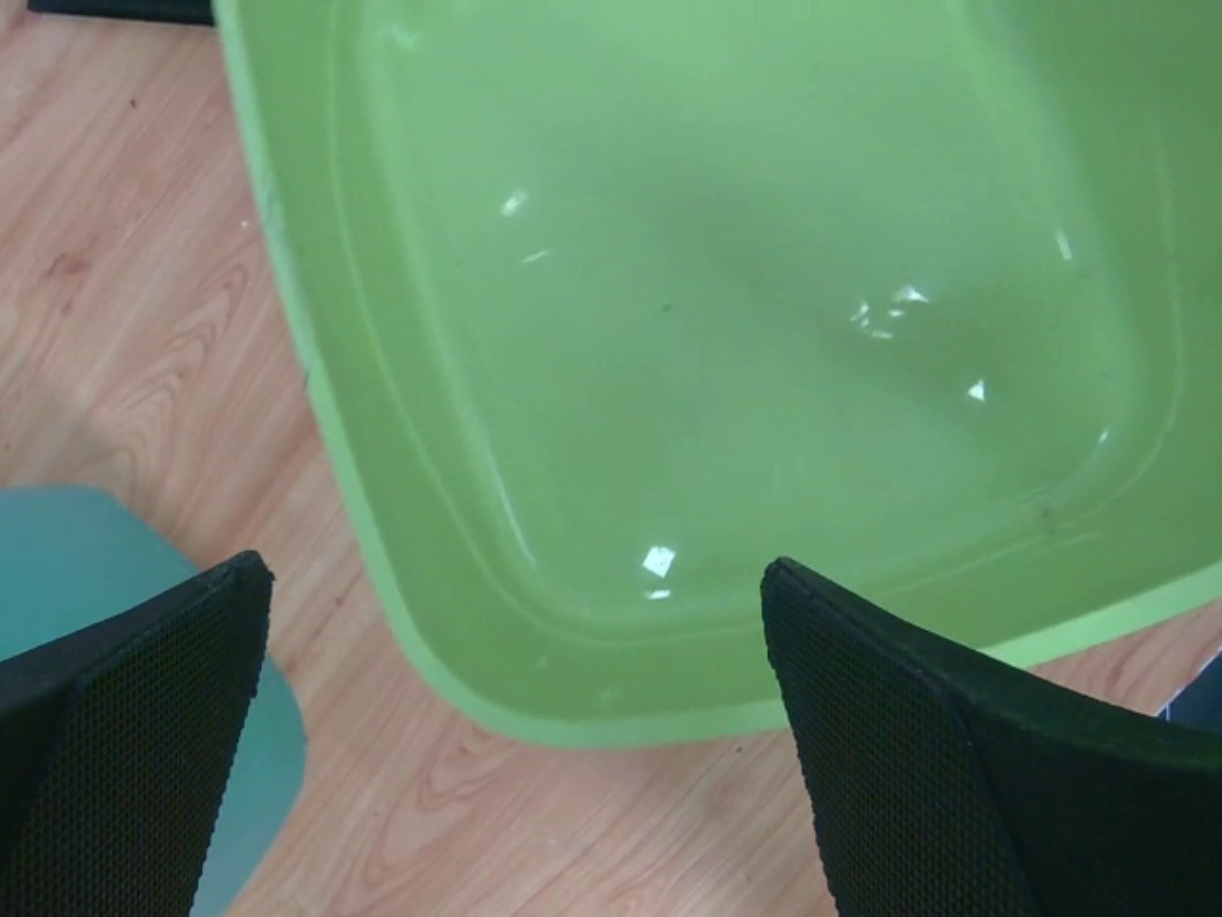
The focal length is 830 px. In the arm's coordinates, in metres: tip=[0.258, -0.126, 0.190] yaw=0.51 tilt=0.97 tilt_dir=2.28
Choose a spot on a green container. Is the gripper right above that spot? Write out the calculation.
Green container: at (762, 277)
Where the gripper would land: (642, 550)
Error right in the picture ≈ 0.044 m
Error up in the picture ≈ 0.100 m
Picture right, in the arm's axes = (cos(yaw), sin(yaw)) = (cos(0.51), sin(0.51)) = (0.873, 0.488)
Picture up, in the arm's axes = (-sin(yaw), cos(yaw)) = (-0.488, 0.873)
Move = error right · picture right + error up · picture up = 0.044 · (0.873, 0.488) + 0.100 · (-0.488, 0.873) = (-0.010, 0.109) m
Target = tip + move = (0.258, -0.126) + (-0.010, 0.109) = (0.248, -0.017) m
Length of the move = √((-0.010)² + 0.109²) = 0.109 m
Lined up (within 0.02 m)? 0.109 ≥ 0.02, so no
